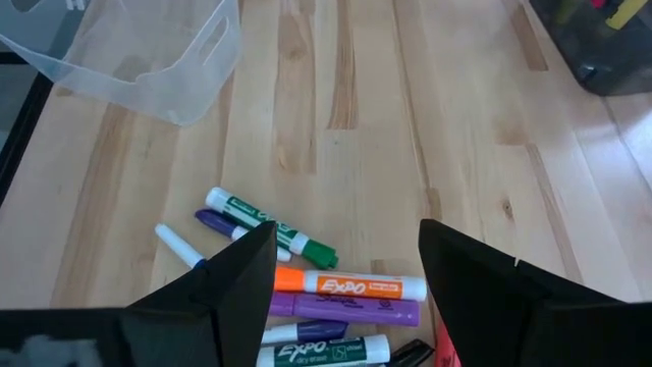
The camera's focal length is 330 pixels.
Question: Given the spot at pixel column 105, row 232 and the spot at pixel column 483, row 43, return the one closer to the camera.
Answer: the spot at pixel column 105, row 232

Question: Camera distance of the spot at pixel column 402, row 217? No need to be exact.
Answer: 29cm

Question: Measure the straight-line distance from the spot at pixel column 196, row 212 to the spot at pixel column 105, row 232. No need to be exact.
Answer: 8cm

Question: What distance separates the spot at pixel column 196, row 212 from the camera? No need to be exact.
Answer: 29cm

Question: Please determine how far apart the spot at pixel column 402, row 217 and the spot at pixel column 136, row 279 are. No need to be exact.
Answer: 22cm

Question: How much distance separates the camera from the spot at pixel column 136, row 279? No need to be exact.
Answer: 26cm

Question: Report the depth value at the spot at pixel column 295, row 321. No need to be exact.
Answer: 25cm

